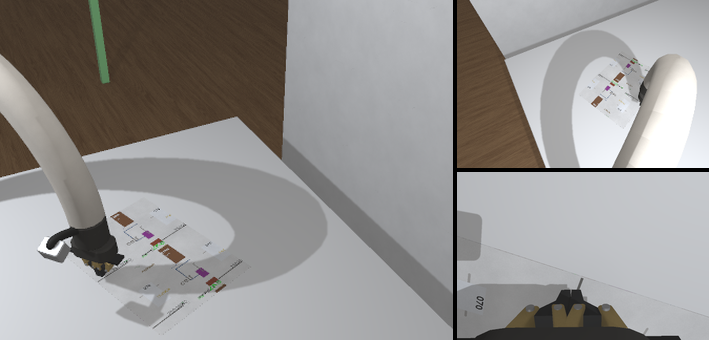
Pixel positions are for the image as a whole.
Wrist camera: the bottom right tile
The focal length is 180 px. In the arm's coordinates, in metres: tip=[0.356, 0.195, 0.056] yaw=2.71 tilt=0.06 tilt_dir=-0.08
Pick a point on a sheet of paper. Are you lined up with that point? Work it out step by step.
Sheet of paper: pixel (516, 282)
Where the gripper would land: (573, 286)
Offset right in the image ~ -0.044 m
Offset up in the image ~ 0.003 m
Image right, in the arm's axes = (cos(yaw), sin(yaw)) = (cos(2.71), sin(2.71)) = (-0.908, 0.418)
Image up, in the arm's axes = (-sin(yaw), cos(yaw)) = (-0.418, -0.908)
Move = offset right * image right + offset up * image up = -0.044 * (-0.908, 0.418) + 0.003 * (-0.418, -0.908) = (0.039, -0.021) m
Goal = tip + move = (0.356, 0.195) + (0.039, -0.021) = (0.395, 0.174) m
Length of the move = sqrt(0.039**2 + (-0.021)**2) = 0.044 m
Lined up (within 0.02 m)? 0.044 >= 0.02, so no
